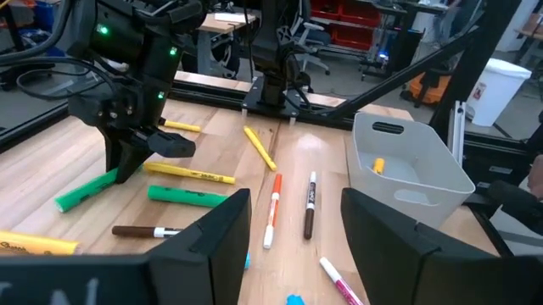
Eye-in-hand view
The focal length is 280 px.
> What's the camera depth reading for the spot at pixel (224, 141) (inches)? Answer in JSON.
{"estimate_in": 20}
> Farther one, the spot at pixel (172, 164) or the spot at pixel (196, 237)? Answer in JSON.
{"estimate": "spot at pixel (172, 164)"}
> whats closer to the camera the spot at pixel (203, 124) or the spot at pixel (216, 46)
Answer in JSON.
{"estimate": "spot at pixel (203, 124)"}
